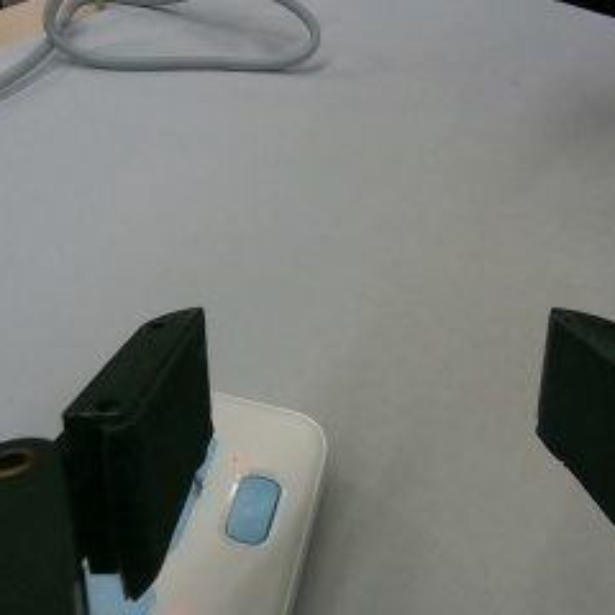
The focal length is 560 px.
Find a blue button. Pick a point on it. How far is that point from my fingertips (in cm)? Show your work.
Where the fingertips would meet: pixel (378, 344), depth ≈ 11.4 cm
Blue button: pixel (252, 508), depth ≈ 15.3 cm
Ahead = object depth − fingertip depth = 15.3 − 11.4 = 3.9 cm
Right of the fingertips ≈ -3.1 cm
Down from the fingertips ≈ 4.8 cm
Distance = √(ahead² + right² + down²) = √(3.9² + (-3.1)² + 4.8²) = 6.9 cm
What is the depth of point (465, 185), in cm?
30.2
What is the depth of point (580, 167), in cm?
32.3
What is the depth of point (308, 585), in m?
0.17
